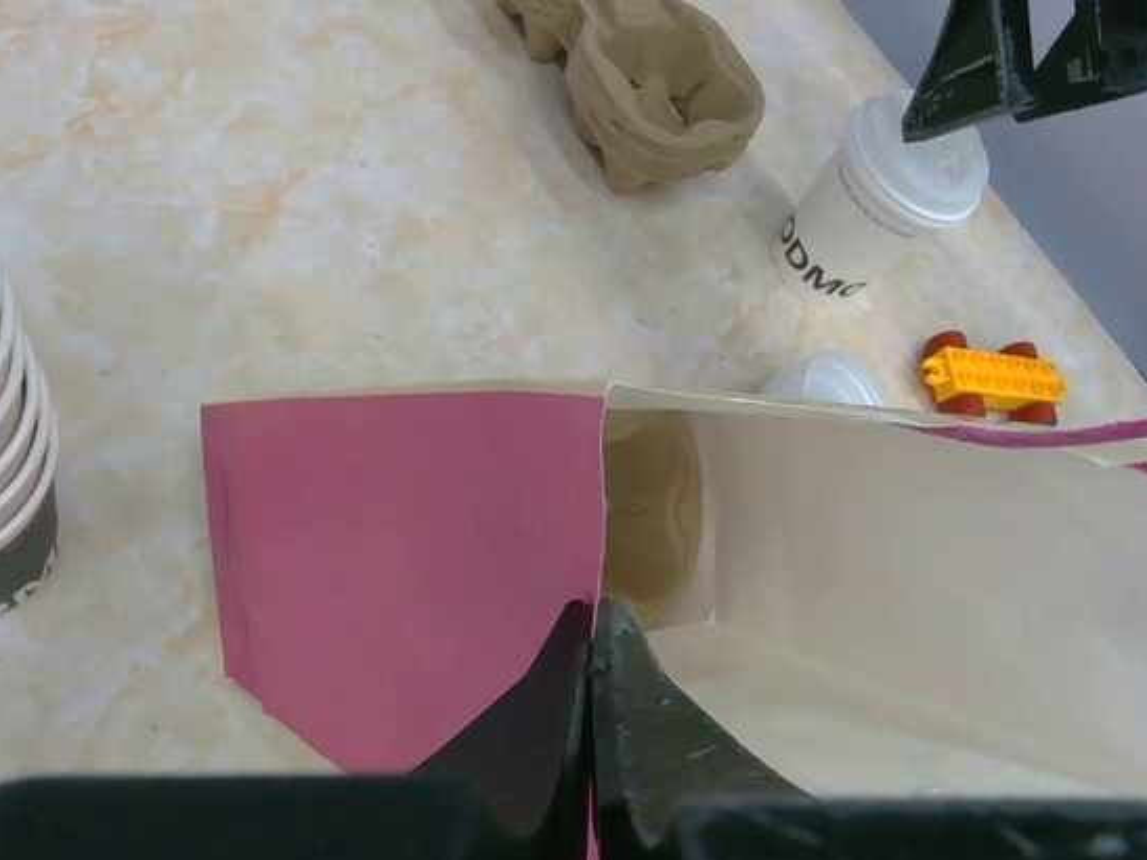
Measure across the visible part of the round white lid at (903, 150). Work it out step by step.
Actual size ~ 8.5 cm
Edge pixels: (852, 119), (980, 196)
Size in pixels = sqrt((980 - 852)**2 + (196 - 119)**2) = 149 px
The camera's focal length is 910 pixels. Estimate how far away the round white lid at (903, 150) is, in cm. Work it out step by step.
Depth = focal length * actual size / size in pixels = 910 * 8.5 / 149 = 51.9 cm
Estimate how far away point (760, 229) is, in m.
0.61
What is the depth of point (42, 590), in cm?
37.2
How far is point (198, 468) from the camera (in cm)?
41.4
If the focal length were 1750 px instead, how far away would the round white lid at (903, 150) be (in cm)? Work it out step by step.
Depth = focal length * actual size / size in pixels = 1750 * 8.5 / 149 = 99.8 cm
